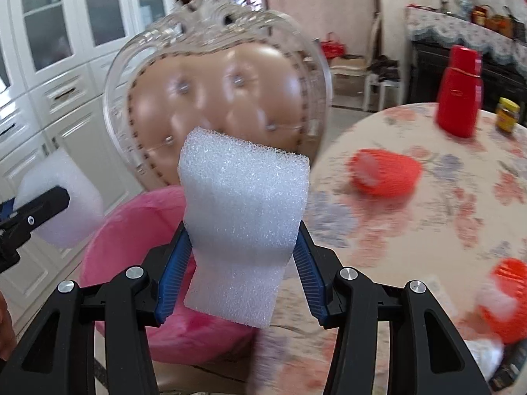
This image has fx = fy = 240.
What's the distance to the white foam block at <244, 191> from the camera position? The white foam block at <244, 191> sits about 86mm away.
Quick check: width of the white foam block at <244, 191>? About 48mm.
